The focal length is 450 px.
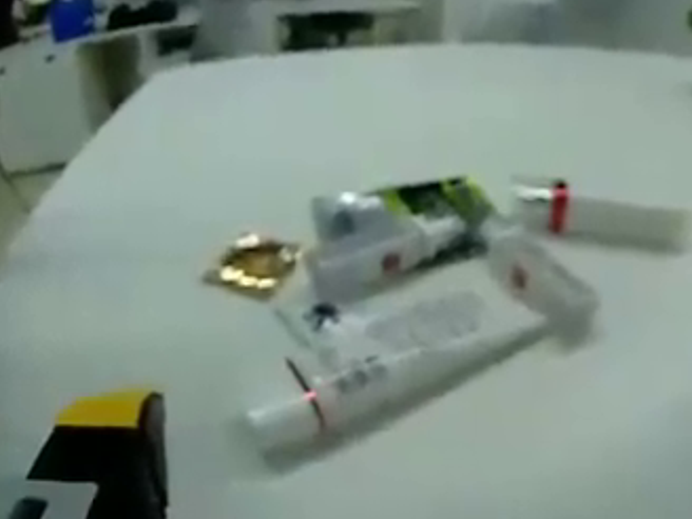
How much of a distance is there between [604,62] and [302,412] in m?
1.218

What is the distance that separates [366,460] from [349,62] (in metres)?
0.916

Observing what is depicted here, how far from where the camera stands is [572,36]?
2959 millimetres

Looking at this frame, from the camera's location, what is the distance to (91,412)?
90mm

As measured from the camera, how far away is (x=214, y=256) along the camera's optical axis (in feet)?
1.200

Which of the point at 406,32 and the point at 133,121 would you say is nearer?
the point at 133,121

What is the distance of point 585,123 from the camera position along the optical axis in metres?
0.583

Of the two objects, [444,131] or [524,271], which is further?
[444,131]

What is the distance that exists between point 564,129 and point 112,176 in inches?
24.06

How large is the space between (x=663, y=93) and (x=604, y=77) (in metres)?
0.150

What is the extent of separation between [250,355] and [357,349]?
0.258 feet

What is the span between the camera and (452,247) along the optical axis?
346 millimetres

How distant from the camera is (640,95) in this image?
731mm

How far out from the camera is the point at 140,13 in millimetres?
2038

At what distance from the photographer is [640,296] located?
0.931 feet

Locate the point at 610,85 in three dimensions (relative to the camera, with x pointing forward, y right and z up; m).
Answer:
(0.792, 0.560, 0.367)

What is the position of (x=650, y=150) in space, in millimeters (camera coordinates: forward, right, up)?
(494, 407, 139)

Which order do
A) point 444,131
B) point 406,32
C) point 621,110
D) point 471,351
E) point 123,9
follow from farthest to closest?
point 406,32, point 123,9, point 621,110, point 444,131, point 471,351

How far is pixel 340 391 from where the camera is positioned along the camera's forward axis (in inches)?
8.61

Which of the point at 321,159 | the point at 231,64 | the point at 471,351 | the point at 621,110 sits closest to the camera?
the point at 471,351

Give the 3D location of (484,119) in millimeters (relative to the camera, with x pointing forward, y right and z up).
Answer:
(600, 195, 200)

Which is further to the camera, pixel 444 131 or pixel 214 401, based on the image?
pixel 444 131

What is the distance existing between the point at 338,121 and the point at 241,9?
1.658 meters
